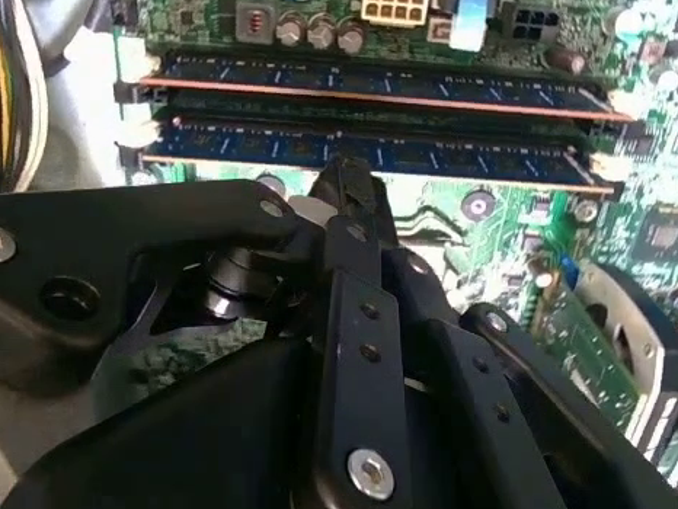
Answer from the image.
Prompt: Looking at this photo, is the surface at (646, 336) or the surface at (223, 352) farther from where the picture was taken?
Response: It's the surface at (223, 352).

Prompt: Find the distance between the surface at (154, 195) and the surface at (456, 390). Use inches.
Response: Close to 2.2 in.

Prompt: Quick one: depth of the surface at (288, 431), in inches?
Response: 2.9 in or so.

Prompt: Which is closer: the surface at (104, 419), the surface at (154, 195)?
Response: The surface at (104, 419), it seems.

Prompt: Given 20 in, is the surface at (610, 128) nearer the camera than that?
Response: Yes.

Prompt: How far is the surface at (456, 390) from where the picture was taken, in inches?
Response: Estimated at 3.3 in.

